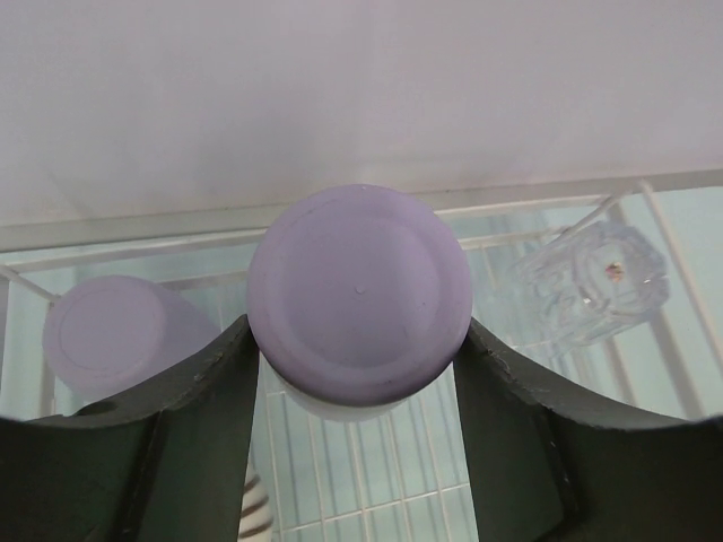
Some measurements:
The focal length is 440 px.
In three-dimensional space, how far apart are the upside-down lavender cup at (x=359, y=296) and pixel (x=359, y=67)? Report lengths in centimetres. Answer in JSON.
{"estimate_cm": 20.0}

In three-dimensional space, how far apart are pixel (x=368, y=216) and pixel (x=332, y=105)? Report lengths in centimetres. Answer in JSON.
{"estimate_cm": 20.0}

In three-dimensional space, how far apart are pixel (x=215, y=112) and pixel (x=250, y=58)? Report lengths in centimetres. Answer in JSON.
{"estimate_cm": 5.1}

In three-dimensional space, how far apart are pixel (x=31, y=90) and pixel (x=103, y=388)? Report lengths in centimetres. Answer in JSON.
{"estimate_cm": 17.4}

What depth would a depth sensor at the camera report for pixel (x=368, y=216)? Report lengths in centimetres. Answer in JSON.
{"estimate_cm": 12.0}

